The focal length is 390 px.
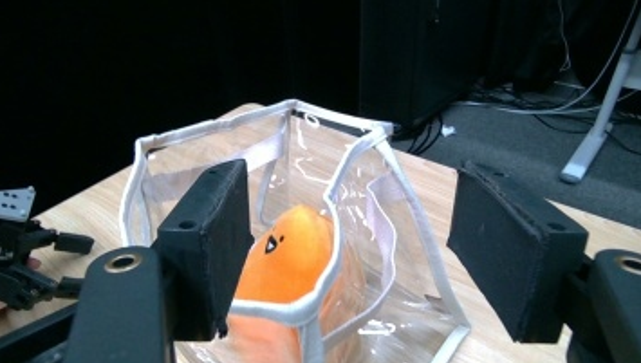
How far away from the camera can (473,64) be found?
1.906m

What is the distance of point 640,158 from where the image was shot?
1.512 meters

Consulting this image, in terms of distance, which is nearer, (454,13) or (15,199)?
(15,199)

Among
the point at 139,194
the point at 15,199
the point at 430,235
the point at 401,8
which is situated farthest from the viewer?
the point at 401,8

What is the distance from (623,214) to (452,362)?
130.8 cm

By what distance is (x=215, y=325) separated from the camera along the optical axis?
77 millimetres

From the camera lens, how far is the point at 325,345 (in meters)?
0.202

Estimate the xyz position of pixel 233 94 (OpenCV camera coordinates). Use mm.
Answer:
(-289, -289, 1302)

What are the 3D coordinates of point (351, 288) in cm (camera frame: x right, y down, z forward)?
(2.3, 8.1, 30.1)

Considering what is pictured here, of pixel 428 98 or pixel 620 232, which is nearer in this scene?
pixel 620 232

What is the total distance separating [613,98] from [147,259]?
1859 mm

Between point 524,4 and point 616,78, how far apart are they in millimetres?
526

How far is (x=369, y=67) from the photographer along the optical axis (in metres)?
1.635

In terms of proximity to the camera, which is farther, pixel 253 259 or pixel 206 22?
pixel 206 22

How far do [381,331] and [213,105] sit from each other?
41.07 inches

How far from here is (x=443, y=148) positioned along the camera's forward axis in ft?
5.545

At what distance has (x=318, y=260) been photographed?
28.2 cm

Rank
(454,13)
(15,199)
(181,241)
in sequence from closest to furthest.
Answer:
(181,241), (15,199), (454,13)

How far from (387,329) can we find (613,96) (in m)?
1.604

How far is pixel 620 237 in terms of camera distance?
0.431 meters

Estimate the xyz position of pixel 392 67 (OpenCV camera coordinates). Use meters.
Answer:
(0.289, -0.458, 1.572)

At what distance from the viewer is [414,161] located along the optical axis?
0.582 metres

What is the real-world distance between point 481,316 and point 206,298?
36.2cm
